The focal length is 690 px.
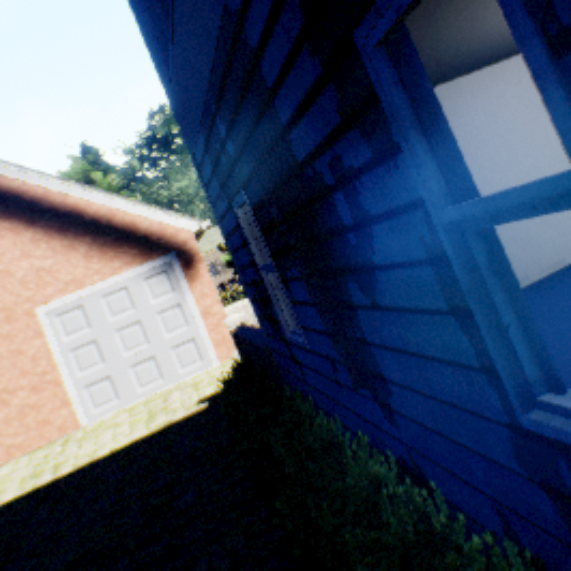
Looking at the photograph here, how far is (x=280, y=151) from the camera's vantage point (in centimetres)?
435

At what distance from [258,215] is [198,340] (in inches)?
466

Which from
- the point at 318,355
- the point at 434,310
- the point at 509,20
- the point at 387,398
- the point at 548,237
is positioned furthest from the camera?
the point at 548,237

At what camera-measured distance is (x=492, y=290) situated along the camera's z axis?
8.12 feet

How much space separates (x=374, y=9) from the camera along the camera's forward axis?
223 centimetres

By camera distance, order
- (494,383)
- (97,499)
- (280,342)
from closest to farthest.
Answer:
(494,383)
(280,342)
(97,499)

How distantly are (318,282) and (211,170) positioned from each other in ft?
11.9

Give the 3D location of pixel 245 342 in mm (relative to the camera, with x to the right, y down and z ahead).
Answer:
(-673, 935, 12392)

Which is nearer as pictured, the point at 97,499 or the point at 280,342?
the point at 280,342

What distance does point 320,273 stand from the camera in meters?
4.78

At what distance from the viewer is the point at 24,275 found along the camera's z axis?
670 inches

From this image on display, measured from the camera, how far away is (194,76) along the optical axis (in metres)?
6.46

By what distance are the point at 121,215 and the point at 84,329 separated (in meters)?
2.87

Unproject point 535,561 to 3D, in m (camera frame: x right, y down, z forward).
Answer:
(1.09, 1.17, 3.13)

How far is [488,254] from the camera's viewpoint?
2.53 metres

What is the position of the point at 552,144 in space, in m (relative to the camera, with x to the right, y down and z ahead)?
(4.11, -2.16, 10.14)

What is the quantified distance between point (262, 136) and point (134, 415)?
12836 mm

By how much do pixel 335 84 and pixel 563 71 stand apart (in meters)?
1.55

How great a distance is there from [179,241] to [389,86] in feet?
50.9

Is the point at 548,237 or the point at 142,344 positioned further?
the point at 142,344

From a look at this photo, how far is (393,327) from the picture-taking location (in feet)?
12.0

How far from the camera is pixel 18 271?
55.7 ft

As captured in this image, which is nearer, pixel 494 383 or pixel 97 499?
pixel 494 383
